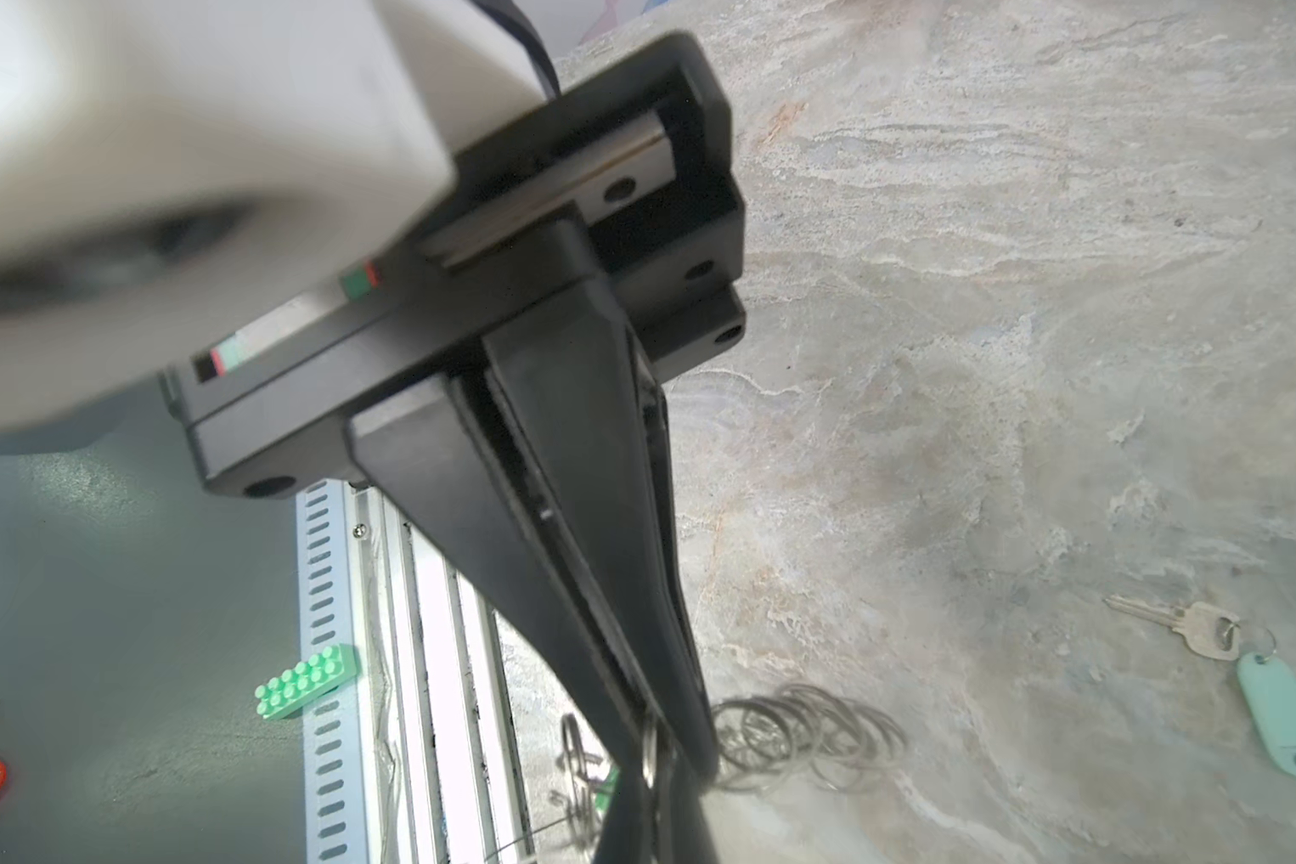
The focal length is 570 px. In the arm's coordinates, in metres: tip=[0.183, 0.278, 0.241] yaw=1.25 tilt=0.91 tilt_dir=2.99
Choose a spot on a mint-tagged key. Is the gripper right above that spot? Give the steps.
Mint-tagged key: pixel (1281, 723)
Going straight down, the gripper lands at: (752, 760)
Offset right in the picture ≈ 0.239 m
Offset up in the picture ≈ 0.017 m
Picture right, in the arm's axes = (cos(yaw), sin(yaw)) = (cos(1.25), sin(1.25)) = (0.315, 0.949)
Picture up, in the arm's axes = (-sin(yaw), cos(yaw)) = (-0.949, 0.315)
Move = offset right × picture right + offset up × picture up = 0.239 × (0.315, 0.949) + 0.017 × (-0.949, 0.315) = (0.059, 0.232) m
Target = tip + move = (0.183, 0.278) + (0.059, 0.232) = (0.242, 0.510) m
Distance to move = √(0.059² + 0.232²) = 0.239 m
Lined up (within 0.02 m)? 0.239 ≥ 0.02, so no
